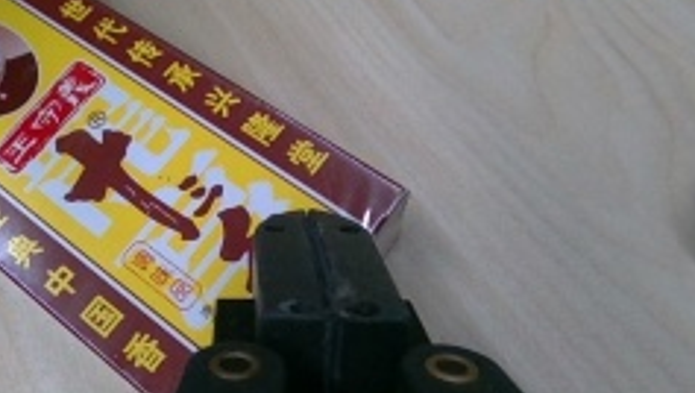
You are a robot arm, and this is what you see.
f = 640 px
- which one closer to camera, the point at (605, 203) or the box near (107, 171)?
- The box near (107, 171)
- what is distance of the point at (86, 206) to the camera
Use centimetres.
- ~12 cm
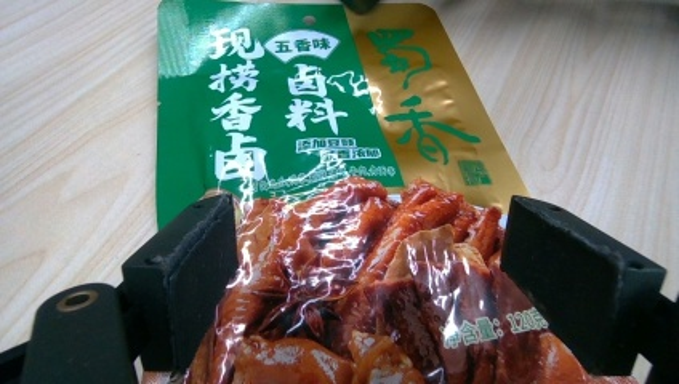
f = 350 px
- which one closer to camera, the point at (466, 260) or the packet near (321, 160)?
- The point at (466, 260)
- what is distance of the point at (297, 332) to the camera
Use centimetres.
- ~9 cm
